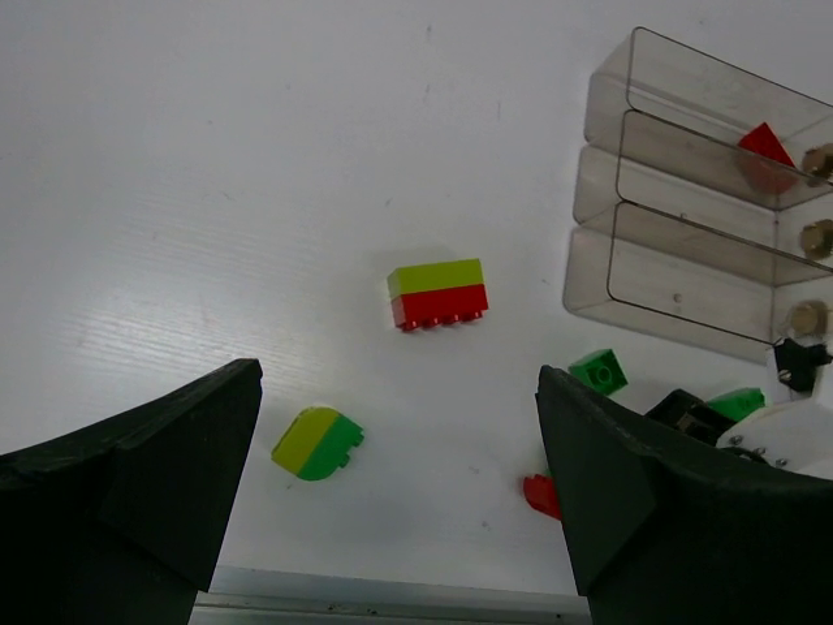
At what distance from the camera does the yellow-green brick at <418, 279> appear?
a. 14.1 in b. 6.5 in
a
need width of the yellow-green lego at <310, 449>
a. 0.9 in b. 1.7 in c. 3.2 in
b
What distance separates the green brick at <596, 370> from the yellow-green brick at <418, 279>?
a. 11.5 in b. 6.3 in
b
